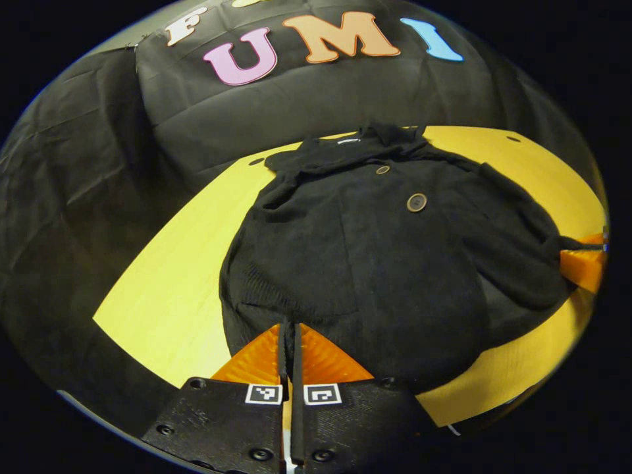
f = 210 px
> how far away is the black knitted button-front garment at pixel 392,263 from the yellow wooden table at pixel 168,289
Measure in metres. Digits only.
0.249
> Find the depth of the yellow wooden table at pixel 168,289. Measure in metres. Digits only.
0.201
> Give the depth of the black knitted button-front garment at pixel 392,263 relative to the camera. Measure in metres. Digits only.
0.152
> distance camera the surface at 412,309
Measure in metres. Digits only.
0.119
